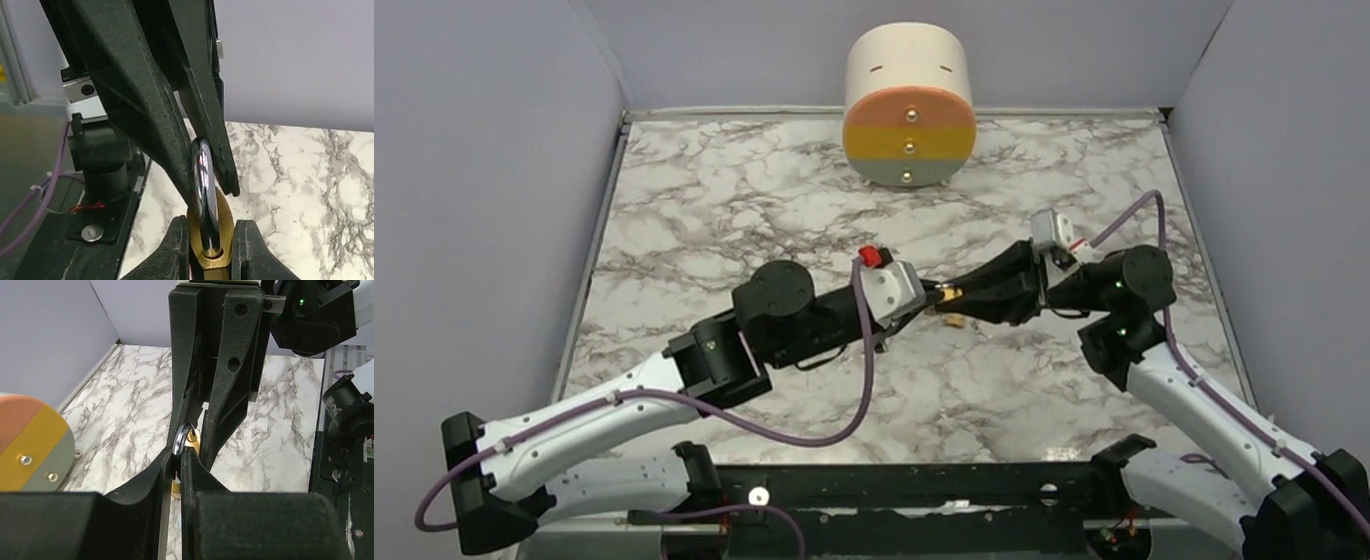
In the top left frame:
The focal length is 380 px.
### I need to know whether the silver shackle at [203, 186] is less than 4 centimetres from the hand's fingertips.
Yes.

